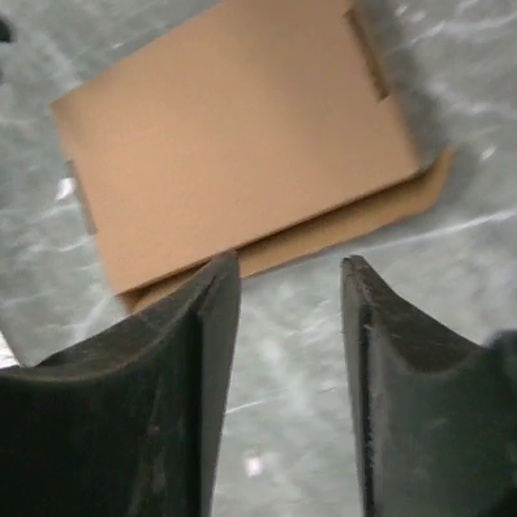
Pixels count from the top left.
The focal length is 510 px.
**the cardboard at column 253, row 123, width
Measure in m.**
0.198 m

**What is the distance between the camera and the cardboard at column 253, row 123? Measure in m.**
0.281 m

